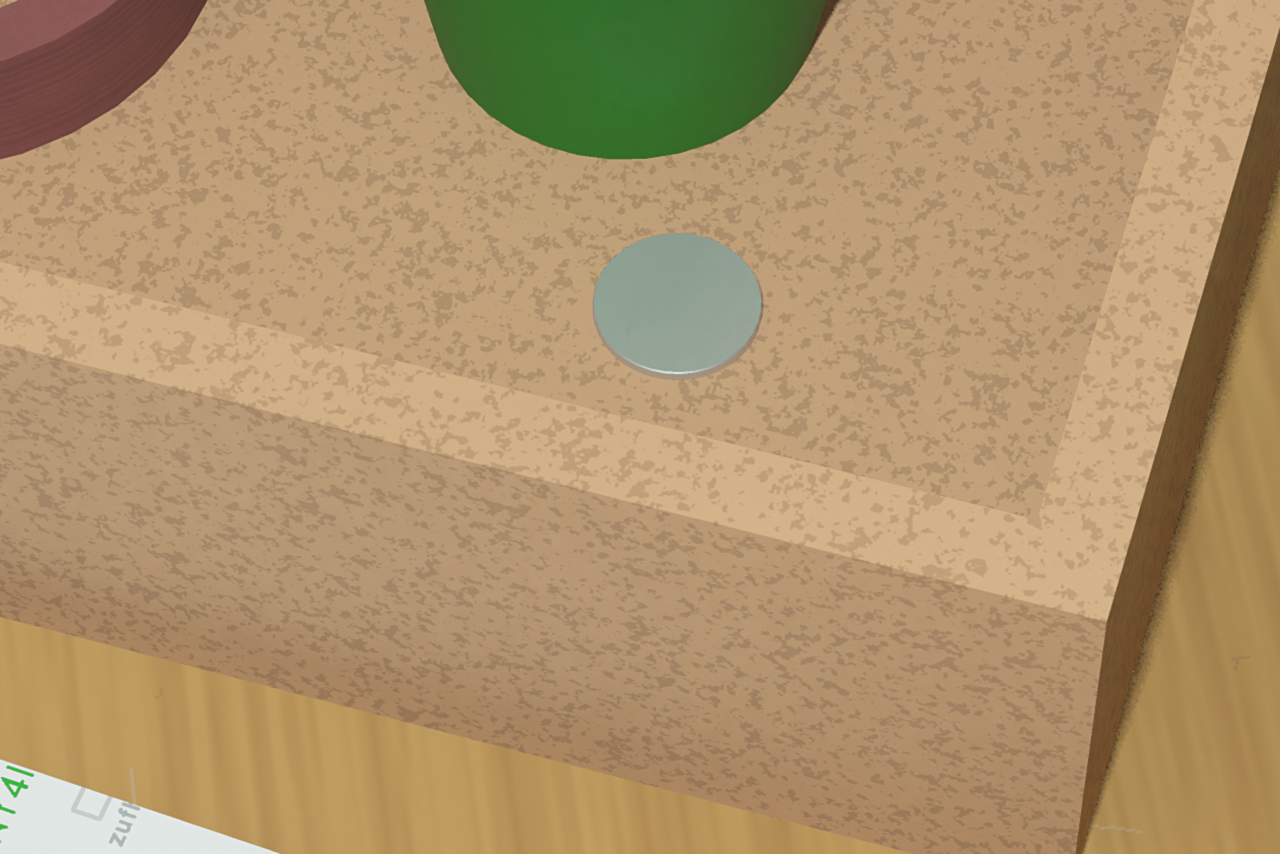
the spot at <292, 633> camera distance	76.1cm
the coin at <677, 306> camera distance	80.5cm
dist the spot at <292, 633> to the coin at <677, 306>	8.4cm
